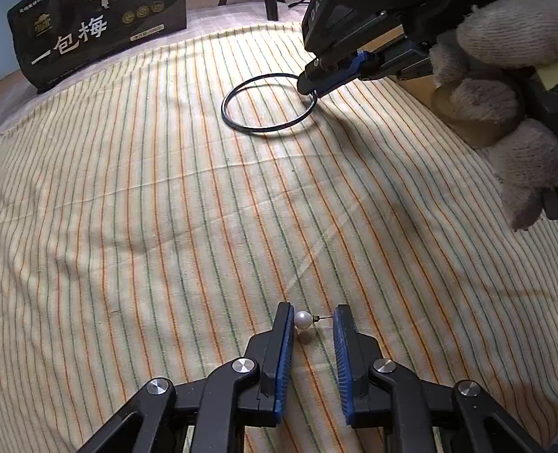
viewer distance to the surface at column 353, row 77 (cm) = 16
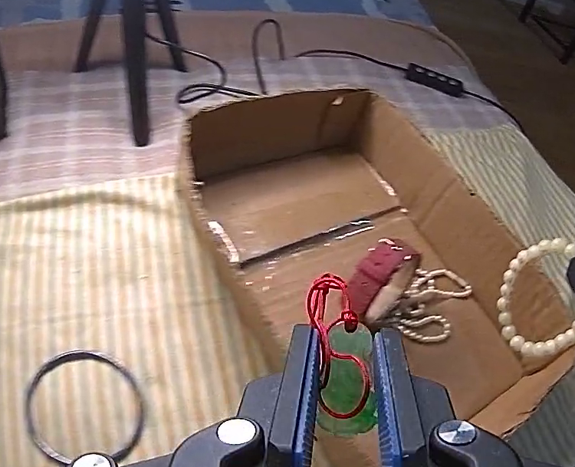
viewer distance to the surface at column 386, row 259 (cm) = 26
